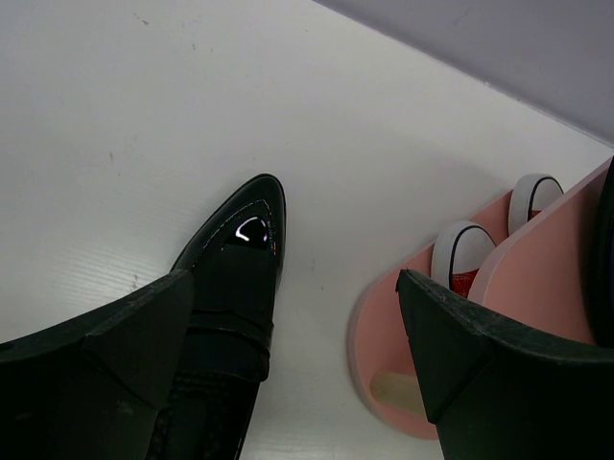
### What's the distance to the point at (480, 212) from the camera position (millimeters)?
Roughly 461 mm

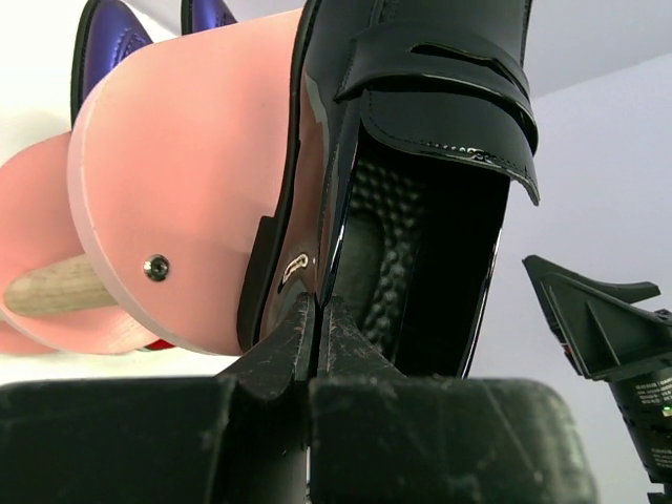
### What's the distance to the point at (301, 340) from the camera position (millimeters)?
Roughly 99 mm

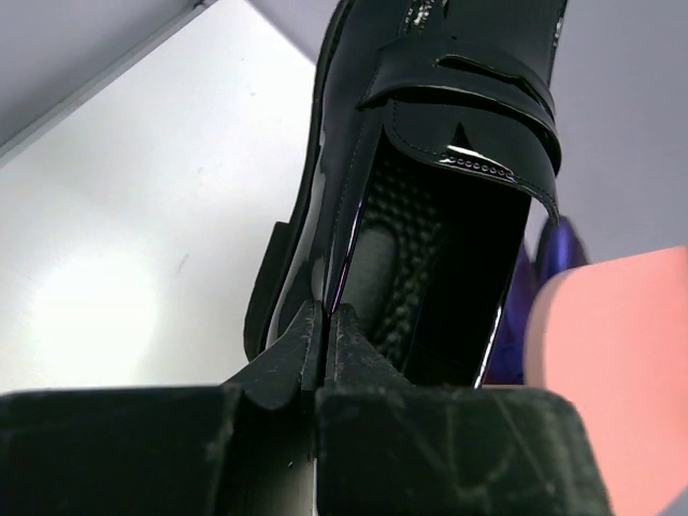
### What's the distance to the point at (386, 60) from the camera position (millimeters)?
Roughly 147 mm

